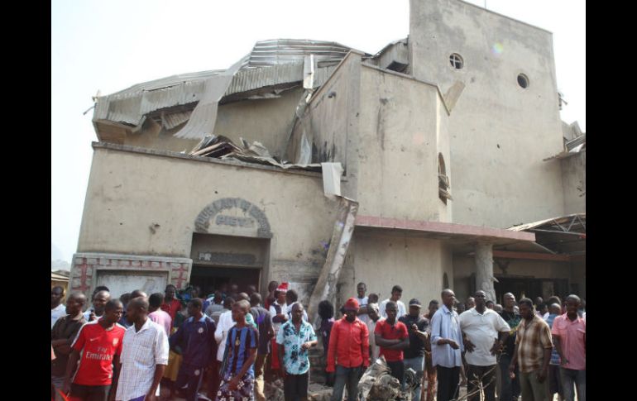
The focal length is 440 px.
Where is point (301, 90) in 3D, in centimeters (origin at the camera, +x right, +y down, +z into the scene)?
(-61, -397, 1591)

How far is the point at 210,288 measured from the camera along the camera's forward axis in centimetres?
1188

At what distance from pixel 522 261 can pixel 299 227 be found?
31.9 feet

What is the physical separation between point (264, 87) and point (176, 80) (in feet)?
11.4

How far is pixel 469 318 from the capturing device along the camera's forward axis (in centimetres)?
630

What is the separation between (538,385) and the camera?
5402 mm

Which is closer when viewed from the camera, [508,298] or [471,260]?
[508,298]

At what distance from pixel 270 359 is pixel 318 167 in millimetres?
5217

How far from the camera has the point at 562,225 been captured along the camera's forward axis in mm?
13180

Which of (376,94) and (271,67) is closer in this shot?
(376,94)

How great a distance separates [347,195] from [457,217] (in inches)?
268

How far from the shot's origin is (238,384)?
4.90 m

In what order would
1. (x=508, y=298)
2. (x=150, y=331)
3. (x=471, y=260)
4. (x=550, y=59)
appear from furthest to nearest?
(x=550, y=59) → (x=471, y=260) → (x=508, y=298) → (x=150, y=331)

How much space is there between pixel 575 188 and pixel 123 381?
61.3 feet

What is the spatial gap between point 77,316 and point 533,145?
17.8m

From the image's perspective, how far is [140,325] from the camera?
4320 millimetres

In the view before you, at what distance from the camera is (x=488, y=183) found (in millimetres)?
16797

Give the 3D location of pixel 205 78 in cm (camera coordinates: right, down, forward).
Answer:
(-411, -446, 1605)

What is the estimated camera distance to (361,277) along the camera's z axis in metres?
10.5

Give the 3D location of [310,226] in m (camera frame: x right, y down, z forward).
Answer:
(-0.19, 0.61, 10.42)

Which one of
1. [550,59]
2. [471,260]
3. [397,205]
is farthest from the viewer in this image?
[550,59]

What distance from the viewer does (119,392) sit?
163 inches

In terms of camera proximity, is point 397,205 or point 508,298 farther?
point 397,205
